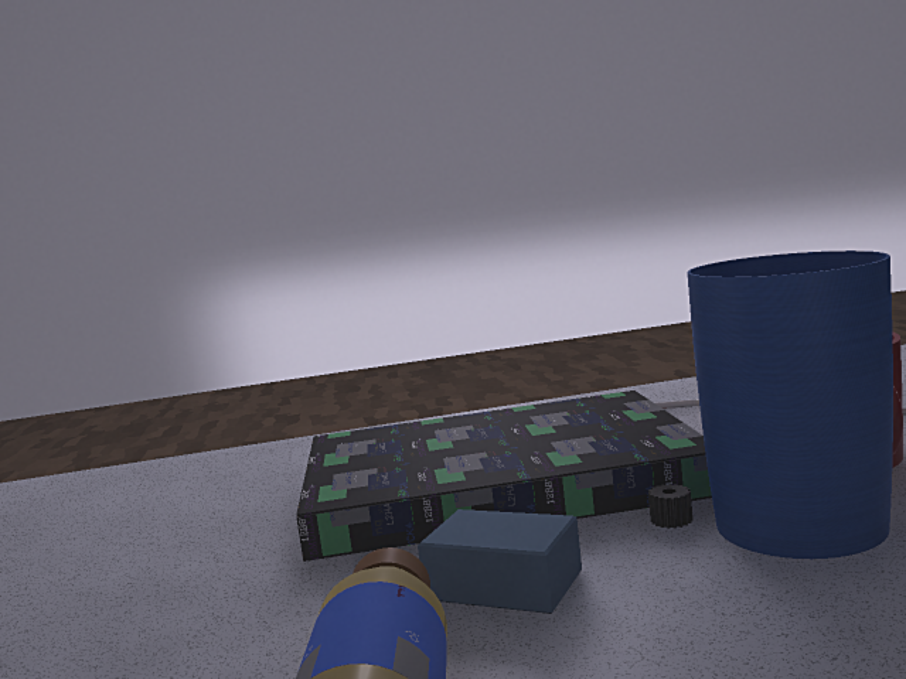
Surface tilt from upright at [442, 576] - 0°
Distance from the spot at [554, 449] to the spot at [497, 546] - 5.2 inches
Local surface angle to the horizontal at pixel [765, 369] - 89°
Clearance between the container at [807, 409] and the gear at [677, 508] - 0.4 inches
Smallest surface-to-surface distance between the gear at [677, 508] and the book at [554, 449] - 0.4 inches
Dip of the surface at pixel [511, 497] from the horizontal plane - 90°
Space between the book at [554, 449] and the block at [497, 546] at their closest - 1.1 inches
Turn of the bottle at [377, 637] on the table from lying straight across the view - 89°
